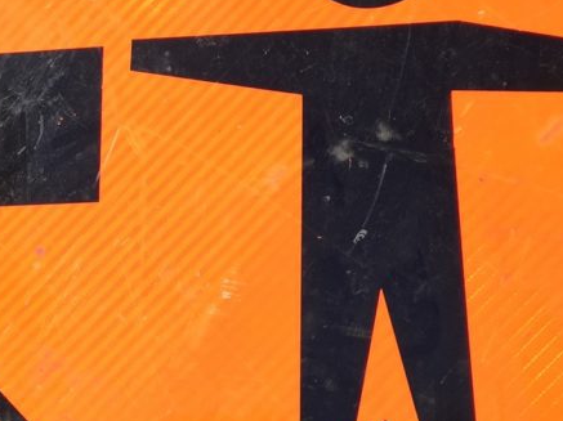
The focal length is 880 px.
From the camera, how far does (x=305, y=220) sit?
1.35m

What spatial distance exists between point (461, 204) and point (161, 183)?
1.52 ft

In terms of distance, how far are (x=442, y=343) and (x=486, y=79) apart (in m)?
0.41

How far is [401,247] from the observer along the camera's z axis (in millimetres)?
1313

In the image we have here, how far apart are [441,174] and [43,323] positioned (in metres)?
0.66

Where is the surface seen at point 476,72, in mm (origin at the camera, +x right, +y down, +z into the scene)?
(289, -203, 1392)

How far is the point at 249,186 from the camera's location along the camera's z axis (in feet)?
4.57

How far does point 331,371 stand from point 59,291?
457 millimetres

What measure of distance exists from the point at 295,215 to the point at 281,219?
0.02m

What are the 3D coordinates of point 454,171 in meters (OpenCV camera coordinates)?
(0.25, -0.05, 1.34)

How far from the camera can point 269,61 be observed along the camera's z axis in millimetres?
1447

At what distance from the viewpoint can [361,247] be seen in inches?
51.9

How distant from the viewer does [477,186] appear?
134 cm

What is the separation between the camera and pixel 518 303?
50.8 inches

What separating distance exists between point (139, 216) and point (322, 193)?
294 mm

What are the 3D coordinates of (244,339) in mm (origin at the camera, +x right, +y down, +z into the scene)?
(-56, 195, 1315)

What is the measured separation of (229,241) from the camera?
1367 millimetres

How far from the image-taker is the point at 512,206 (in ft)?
4.37
